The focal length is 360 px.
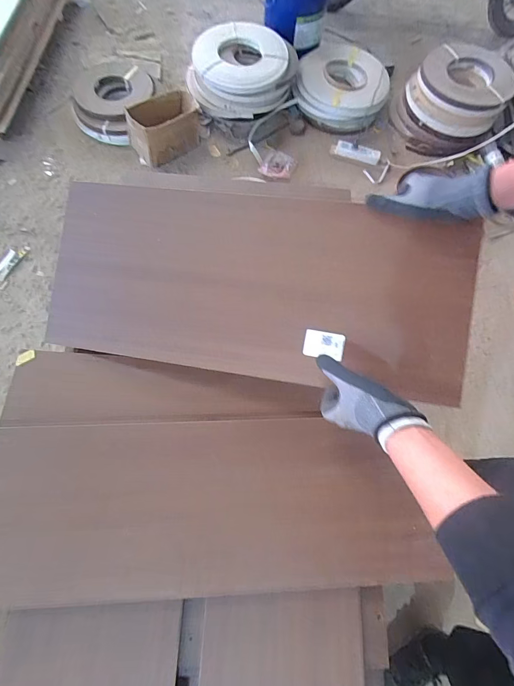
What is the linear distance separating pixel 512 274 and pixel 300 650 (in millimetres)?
1455

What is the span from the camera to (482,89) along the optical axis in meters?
1.501

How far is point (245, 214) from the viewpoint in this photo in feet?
1.894

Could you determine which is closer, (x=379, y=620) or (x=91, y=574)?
(x=91, y=574)

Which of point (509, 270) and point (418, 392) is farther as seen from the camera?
point (509, 270)

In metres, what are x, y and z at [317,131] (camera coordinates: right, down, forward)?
(0.277, -0.971, 1.638)

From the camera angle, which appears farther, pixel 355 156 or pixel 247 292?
pixel 355 156

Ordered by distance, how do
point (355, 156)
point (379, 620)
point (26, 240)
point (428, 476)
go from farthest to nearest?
point (355, 156), point (26, 240), point (379, 620), point (428, 476)

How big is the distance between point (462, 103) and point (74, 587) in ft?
6.536

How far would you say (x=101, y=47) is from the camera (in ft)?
5.268

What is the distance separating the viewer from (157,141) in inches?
53.48

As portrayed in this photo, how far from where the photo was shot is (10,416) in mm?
583

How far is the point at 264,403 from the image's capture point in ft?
2.061

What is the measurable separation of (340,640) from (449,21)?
2.865 metres

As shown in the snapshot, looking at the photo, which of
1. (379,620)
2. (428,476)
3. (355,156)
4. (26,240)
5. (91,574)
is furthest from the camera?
(355,156)

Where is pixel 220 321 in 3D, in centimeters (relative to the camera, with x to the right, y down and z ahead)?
(-6.0, -3.6, 58.8)

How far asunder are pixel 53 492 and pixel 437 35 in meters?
2.778

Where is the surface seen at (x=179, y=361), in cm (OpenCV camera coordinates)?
(-12.9, 3.0, 59.8)

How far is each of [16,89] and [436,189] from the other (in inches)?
66.05

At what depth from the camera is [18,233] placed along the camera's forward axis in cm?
132.3

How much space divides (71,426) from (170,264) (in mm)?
311

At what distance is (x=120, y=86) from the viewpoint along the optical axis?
1.495 meters

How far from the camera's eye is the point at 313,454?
584mm
